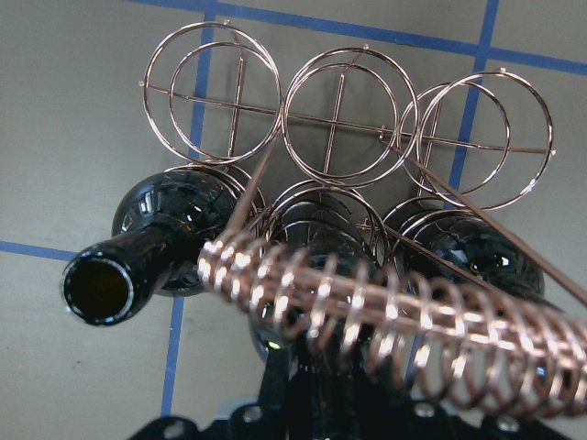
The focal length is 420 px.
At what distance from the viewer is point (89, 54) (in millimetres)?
367

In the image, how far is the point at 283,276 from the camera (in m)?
0.071

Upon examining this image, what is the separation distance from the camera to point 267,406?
117mm

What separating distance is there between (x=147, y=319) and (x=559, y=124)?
0.425 meters

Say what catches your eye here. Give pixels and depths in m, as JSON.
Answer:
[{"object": "wine basket", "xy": [338, 112], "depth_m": 0.374}]

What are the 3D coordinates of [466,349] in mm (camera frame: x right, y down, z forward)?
(28, 22, 71)

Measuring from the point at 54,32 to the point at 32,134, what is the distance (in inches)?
3.59

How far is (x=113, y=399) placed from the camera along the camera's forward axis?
0.432m

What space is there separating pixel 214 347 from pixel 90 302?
0.299 metres

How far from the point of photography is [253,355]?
42.1cm

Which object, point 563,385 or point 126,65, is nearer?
point 563,385

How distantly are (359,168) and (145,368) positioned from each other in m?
0.291

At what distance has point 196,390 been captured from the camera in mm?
429

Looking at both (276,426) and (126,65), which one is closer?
(276,426)

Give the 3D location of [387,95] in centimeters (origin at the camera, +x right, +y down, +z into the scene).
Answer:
(7.7, -10.6, 37.1)

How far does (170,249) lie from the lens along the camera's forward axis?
172mm

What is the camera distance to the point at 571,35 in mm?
362

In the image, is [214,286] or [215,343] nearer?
[214,286]
